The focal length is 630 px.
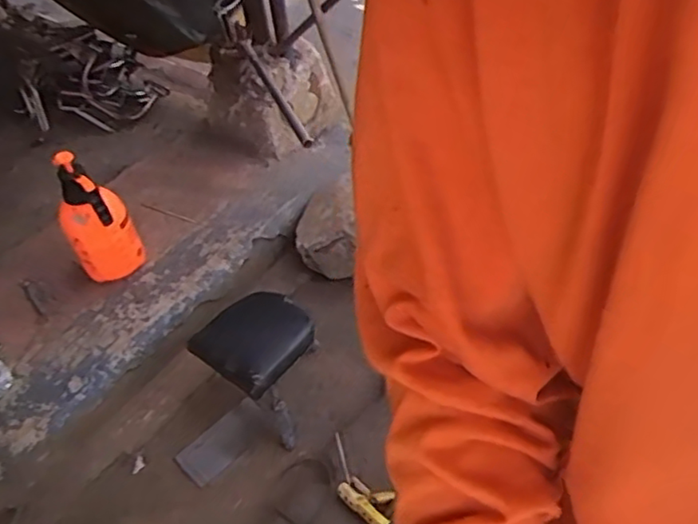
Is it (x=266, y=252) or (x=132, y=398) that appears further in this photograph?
(x=266, y=252)

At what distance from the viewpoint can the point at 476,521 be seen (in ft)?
0.952

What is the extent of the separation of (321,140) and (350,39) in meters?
0.781

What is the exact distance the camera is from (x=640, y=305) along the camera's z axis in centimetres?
17.8

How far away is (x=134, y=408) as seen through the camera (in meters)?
1.395

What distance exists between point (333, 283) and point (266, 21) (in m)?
0.693

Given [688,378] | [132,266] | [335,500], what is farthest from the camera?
[132,266]

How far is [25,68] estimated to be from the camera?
185.8cm

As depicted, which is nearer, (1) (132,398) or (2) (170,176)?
(1) (132,398)

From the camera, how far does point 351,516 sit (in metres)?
1.185

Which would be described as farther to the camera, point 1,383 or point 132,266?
point 132,266

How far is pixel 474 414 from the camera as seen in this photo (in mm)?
305

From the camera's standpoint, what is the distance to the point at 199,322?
4.846 feet

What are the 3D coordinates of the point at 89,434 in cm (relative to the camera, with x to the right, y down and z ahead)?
(-52.4, 35.1, 133.1)

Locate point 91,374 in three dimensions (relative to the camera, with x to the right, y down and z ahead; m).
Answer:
(-0.521, 0.228, 1.334)

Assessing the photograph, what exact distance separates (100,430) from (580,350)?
4.252 feet

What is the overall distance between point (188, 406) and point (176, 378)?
6.9 centimetres

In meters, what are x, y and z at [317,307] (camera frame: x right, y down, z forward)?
(-0.075, 0.113, 1.569)

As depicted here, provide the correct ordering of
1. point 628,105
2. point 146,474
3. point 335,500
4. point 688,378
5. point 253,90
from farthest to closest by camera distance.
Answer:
point 253,90, point 146,474, point 335,500, point 688,378, point 628,105

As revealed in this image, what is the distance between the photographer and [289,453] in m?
1.325

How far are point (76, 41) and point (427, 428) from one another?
1960 mm

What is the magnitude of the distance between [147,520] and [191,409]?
236 millimetres

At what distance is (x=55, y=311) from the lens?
1.459m
